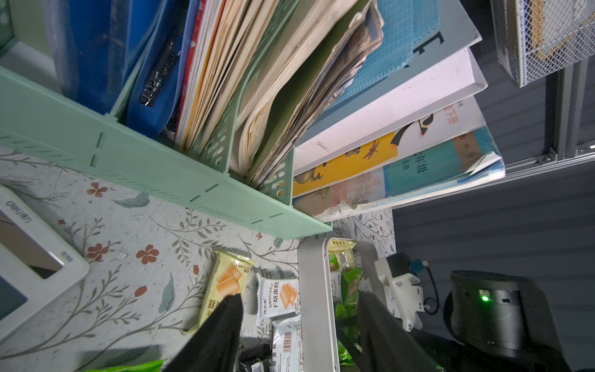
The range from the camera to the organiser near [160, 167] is one hundred sixty-five millimetres.
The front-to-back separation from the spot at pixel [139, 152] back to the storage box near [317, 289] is one hundred fifty-two millimetres.
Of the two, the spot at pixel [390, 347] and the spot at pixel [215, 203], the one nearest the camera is the spot at pixel [390, 347].
